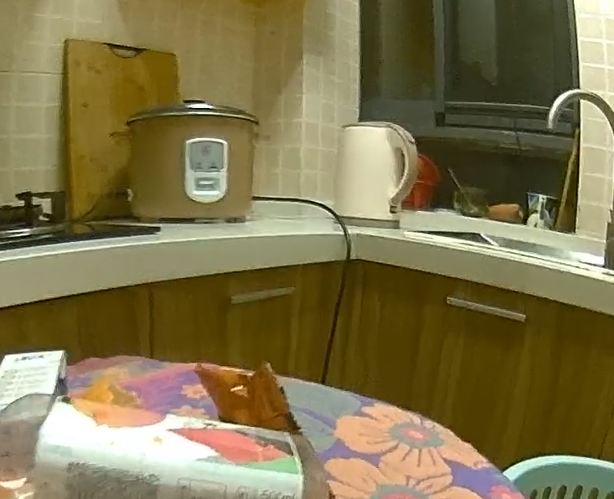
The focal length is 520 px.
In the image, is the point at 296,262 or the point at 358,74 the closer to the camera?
the point at 296,262

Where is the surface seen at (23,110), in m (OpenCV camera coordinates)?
(-0.598, -0.342, 0.992)

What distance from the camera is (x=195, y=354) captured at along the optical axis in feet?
2.29

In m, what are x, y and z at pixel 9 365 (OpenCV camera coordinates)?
(-0.237, 0.084, 0.356)

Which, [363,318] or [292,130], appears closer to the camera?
[363,318]

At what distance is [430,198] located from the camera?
151.7cm

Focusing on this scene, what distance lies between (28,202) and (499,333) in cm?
76.0

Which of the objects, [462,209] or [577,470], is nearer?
[577,470]

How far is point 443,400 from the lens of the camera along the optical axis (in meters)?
0.87

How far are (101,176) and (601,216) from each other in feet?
3.96

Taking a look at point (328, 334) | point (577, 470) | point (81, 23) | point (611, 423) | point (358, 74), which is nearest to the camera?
point (577, 470)

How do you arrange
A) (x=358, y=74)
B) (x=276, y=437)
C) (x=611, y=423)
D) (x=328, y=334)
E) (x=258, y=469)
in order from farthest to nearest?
1. (x=358, y=74)
2. (x=328, y=334)
3. (x=611, y=423)
4. (x=276, y=437)
5. (x=258, y=469)

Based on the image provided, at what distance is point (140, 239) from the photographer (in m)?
0.65

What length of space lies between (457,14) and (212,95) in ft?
2.65

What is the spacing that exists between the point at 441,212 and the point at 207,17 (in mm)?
864

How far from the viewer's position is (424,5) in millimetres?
1556

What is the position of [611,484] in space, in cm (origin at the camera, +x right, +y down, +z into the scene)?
(32.5, 21.4, 42.5)

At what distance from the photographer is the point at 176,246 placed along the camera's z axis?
2.095ft

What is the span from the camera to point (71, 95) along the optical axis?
3.441 feet

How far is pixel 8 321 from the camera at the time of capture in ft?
1.55

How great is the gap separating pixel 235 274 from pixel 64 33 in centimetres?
78.2

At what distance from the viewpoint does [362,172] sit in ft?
3.78

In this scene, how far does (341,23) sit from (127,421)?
155.8 centimetres
